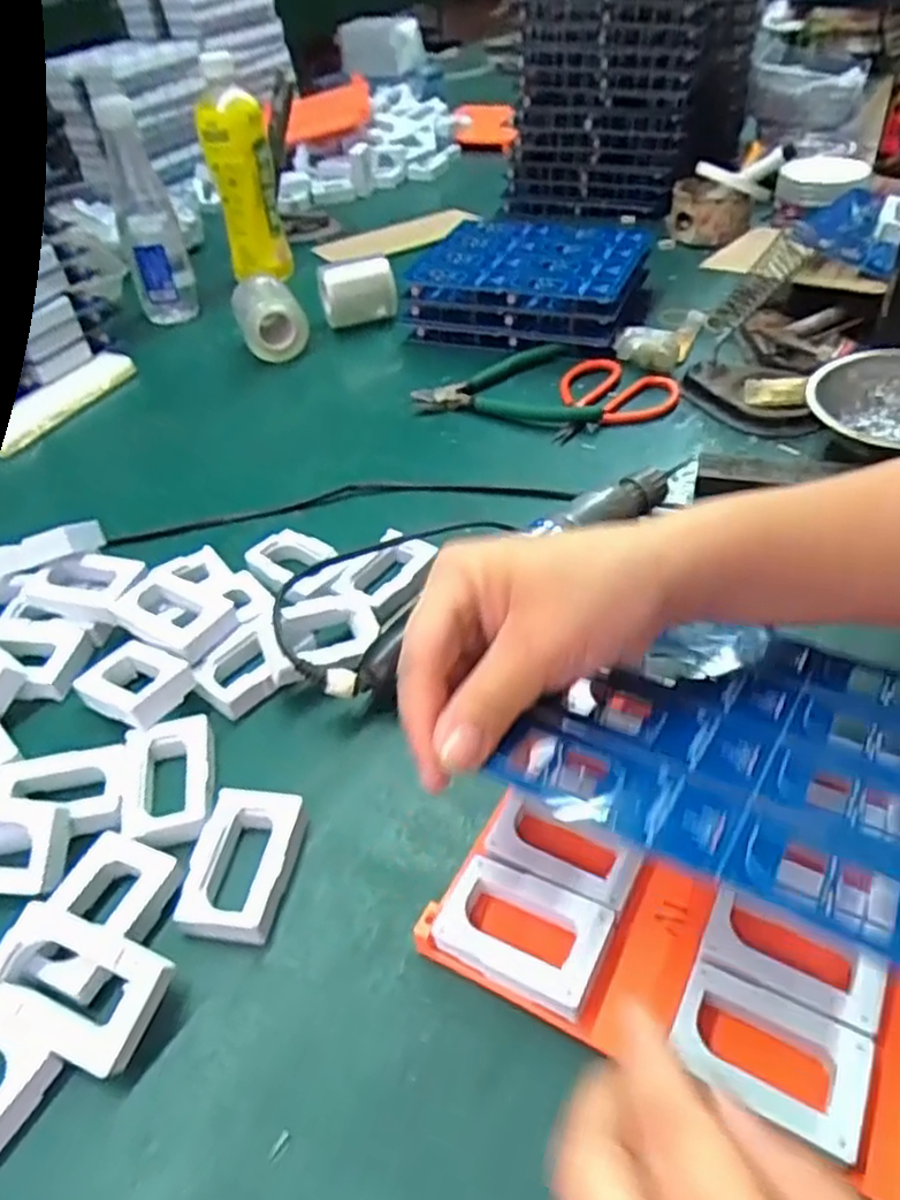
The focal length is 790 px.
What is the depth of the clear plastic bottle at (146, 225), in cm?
75.2
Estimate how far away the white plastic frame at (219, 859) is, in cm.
33.4
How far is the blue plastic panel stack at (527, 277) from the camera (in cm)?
73.1
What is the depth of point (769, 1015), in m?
0.26
